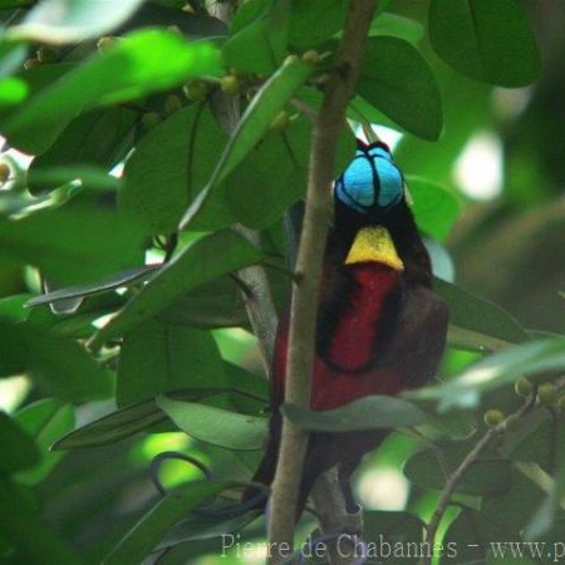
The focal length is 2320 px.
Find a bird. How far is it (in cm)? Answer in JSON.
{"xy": [363, 320], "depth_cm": 100.3}
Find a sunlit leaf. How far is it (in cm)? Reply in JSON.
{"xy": [252, 127], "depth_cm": 79.5}
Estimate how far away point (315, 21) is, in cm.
91.2
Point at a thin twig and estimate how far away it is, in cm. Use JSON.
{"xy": [467, 466], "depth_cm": 90.1}
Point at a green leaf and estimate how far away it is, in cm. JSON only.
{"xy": [109, 84], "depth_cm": 72.4}
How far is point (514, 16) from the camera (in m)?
0.97
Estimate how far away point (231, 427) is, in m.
0.95
